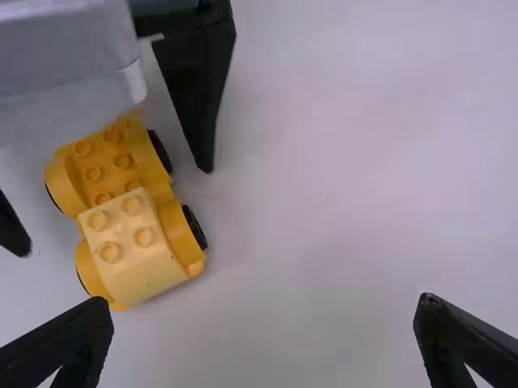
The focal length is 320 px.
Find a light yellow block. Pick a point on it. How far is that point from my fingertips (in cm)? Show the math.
Where the fingertips would meet: pixel (262, 313), depth ~ 9.5 cm
Light yellow block: pixel (135, 260), depth ~ 14.0 cm
Ahead = object depth - fingertip depth = 14.0 - 9.5 = 4.5 cm
Right of the fingertips ~ -5.6 cm
Down from the fingertips ~ -0.7 cm
Straight-line distance = sqrt(ahead**2 + right**2 + down**2) = sqrt(4.5**2 + (-5.6)**2 + (-0.7)**2) = 7.2 cm
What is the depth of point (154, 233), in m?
0.143
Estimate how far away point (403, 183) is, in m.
0.196
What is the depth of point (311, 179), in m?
0.193
